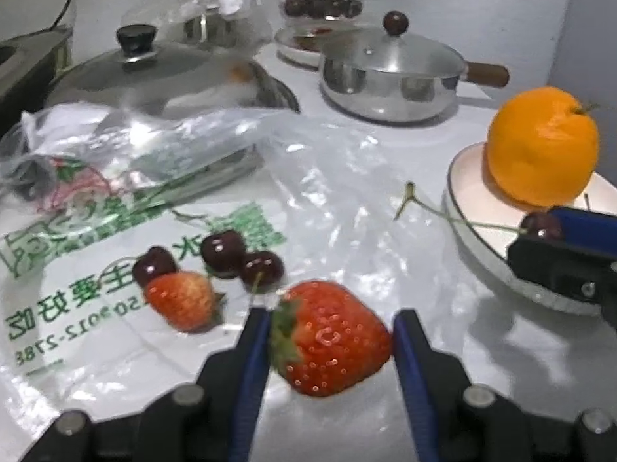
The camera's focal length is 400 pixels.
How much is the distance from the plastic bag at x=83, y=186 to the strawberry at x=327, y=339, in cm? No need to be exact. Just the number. 23
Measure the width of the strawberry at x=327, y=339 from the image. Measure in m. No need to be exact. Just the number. 0.03
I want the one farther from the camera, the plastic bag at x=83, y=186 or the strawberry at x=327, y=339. plastic bag
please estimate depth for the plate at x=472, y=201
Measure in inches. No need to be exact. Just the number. 12
